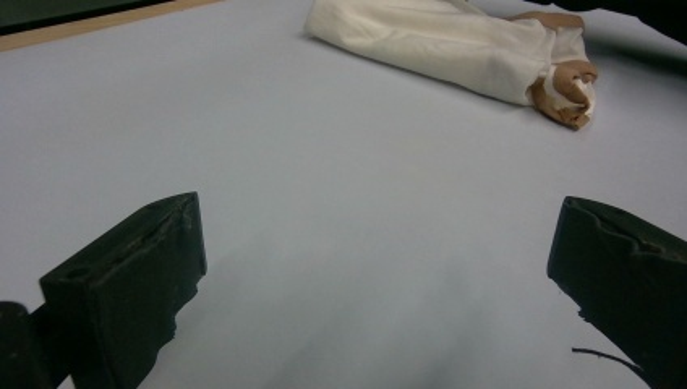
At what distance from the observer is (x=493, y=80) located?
0.260m

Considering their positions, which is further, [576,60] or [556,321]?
[576,60]

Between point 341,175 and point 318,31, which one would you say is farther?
point 318,31

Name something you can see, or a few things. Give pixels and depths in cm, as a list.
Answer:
- bag [441,39]: 29.1 cm

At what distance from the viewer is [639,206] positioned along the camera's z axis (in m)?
0.191

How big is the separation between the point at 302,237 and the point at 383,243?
38mm

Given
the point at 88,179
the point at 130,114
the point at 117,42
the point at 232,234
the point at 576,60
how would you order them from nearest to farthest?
the point at 232,234 < the point at 88,179 < the point at 130,114 < the point at 576,60 < the point at 117,42

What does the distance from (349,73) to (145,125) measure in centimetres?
15.3

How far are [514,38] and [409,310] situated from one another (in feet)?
0.786

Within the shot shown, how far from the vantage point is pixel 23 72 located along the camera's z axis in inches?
10.17

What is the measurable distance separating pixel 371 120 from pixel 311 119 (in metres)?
0.040

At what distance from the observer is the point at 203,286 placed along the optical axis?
14.4cm

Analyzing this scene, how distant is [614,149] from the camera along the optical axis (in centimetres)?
22.8

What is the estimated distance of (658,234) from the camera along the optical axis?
6.9 cm

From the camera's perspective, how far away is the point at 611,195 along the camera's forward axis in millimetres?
196

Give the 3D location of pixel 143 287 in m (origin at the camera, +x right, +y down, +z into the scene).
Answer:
(-0.037, 0.017, 0.065)

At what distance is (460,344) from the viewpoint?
0.133 m

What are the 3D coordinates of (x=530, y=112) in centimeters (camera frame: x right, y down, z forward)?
(13.6, -6.0, 25.6)
